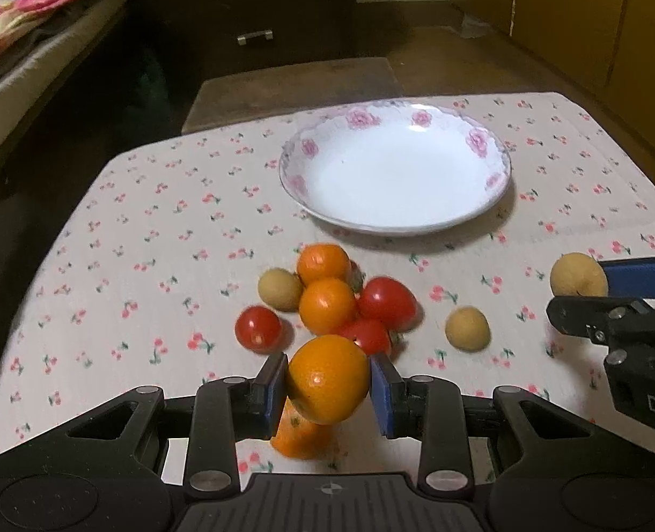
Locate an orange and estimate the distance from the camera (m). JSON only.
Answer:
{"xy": [330, 378], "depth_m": 0.136}

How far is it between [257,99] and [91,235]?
271 mm

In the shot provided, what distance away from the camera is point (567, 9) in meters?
0.678

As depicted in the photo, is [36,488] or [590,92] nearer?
[36,488]

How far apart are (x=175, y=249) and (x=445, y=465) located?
0.288 meters

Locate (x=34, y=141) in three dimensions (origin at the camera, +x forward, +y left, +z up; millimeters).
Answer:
(382, 365, 156)

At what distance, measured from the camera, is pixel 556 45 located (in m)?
0.778

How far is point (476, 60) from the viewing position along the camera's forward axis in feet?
3.602

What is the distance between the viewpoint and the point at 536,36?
0.838m

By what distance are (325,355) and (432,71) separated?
44.75 inches

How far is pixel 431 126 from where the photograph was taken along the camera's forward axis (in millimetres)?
357

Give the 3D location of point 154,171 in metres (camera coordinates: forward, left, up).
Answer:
(0.399, 0.187, 0.102)

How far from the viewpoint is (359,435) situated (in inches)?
7.88

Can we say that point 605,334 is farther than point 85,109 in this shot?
No

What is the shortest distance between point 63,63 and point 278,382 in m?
0.615

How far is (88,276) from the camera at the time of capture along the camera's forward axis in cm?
29.5

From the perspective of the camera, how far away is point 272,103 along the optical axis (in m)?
0.465

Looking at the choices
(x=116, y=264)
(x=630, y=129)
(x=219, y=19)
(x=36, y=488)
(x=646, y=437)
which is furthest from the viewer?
(x=219, y=19)
